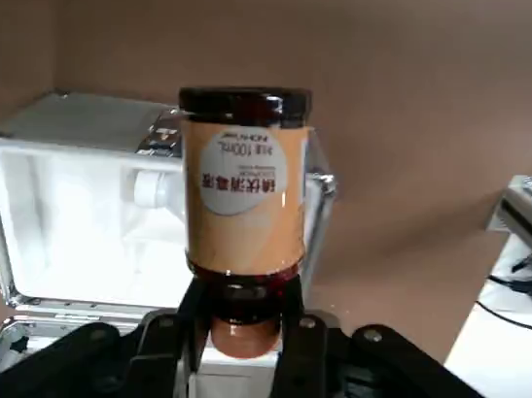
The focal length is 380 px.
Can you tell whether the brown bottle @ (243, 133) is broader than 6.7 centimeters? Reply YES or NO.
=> NO
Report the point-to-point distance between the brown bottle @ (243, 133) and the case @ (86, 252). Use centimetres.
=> 27.3 centimeters
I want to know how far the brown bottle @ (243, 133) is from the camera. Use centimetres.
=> 10.8 centimeters
